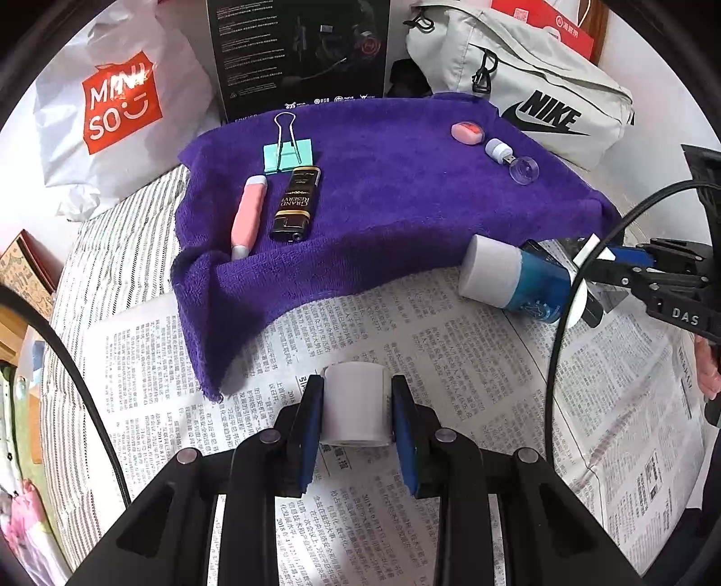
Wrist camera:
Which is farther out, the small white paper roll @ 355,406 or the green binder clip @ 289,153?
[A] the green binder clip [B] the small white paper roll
[A] the green binder clip
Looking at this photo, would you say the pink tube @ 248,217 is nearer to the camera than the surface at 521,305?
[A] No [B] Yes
[A] No
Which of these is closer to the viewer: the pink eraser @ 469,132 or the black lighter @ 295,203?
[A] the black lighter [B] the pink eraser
[A] the black lighter
